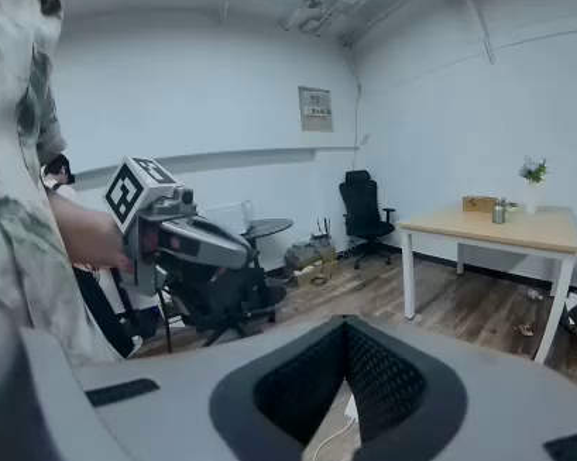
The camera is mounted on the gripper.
Prompt: what depth is the surface at (192, 117) at
Report lengths in feet. Return JSON.
Response: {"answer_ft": 6.8}

Prompt: what depth is the small metal cup at (497, 212) at
Report lengths in feet. Return JSON.
Response: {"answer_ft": 2.7}

Prompt: what depth is the surface at (521, 295) at
Report lengths in feet. Return JSON.
Response: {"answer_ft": 3.7}

